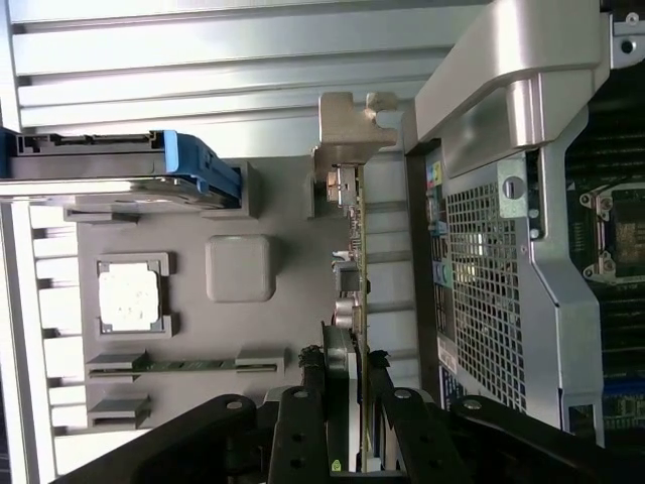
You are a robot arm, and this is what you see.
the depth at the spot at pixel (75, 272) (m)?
0.315 m
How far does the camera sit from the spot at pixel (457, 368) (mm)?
265 mm
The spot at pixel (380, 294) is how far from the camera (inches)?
12.6 in
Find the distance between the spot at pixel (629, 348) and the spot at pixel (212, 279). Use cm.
31.6 cm
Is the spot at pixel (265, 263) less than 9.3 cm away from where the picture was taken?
No
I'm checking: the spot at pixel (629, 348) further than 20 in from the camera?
No
